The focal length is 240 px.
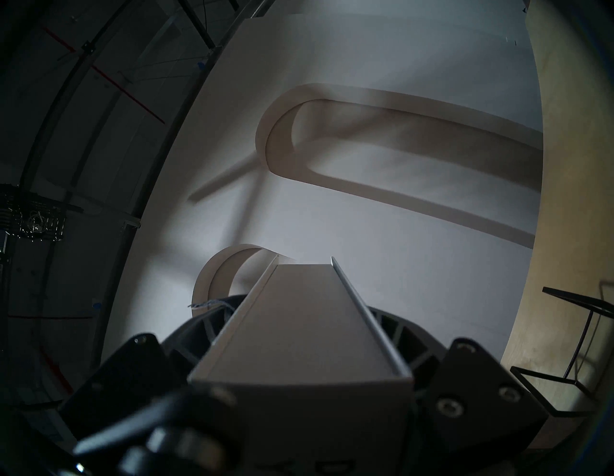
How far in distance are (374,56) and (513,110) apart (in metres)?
1.032

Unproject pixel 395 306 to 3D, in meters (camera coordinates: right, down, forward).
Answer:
(0.555, 0.409, 1.379)

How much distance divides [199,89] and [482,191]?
2.484m

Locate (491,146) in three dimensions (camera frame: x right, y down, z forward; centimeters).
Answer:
(127.9, -63.0, 139.6)

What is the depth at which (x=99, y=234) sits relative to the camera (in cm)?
300.9

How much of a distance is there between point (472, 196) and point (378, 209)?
65.7cm

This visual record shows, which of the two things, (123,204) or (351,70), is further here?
(123,204)

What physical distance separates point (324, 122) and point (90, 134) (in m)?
3.162

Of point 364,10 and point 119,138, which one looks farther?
point 119,138

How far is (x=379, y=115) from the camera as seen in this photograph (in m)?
1.657

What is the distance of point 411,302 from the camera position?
1.234m

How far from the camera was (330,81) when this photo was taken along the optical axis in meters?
1.608

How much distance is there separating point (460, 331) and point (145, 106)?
4.580 metres

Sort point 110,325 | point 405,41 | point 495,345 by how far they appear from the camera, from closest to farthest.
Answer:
point 495,345 → point 405,41 → point 110,325

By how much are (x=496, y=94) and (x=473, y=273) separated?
119.8 cm

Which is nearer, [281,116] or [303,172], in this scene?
[303,172]

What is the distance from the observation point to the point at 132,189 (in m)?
3.314

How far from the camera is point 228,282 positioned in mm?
1757

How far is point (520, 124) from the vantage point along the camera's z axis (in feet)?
3.894

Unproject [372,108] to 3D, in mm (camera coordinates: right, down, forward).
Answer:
(523, -985, 1679)

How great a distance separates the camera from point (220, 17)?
295.2 centimetres

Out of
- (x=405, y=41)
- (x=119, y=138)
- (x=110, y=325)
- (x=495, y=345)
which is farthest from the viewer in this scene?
(x=119, y=138)

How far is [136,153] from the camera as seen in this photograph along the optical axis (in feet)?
10.691
